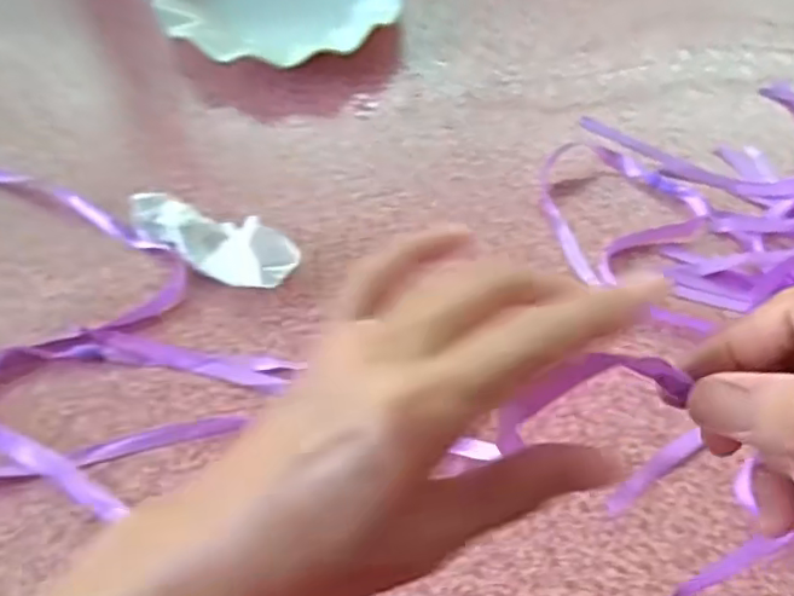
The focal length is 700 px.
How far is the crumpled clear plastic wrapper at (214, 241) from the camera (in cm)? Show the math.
Endpoints: (130, 220), (301, 263)
Physical size ≈ 10.9 cm
Apparent size = √((301 - 130)² + (263 - 220)²) = 176 px
Distance = focal length × physical size / apparent size = 700 × 10.9 / 176 = 43.4 cm
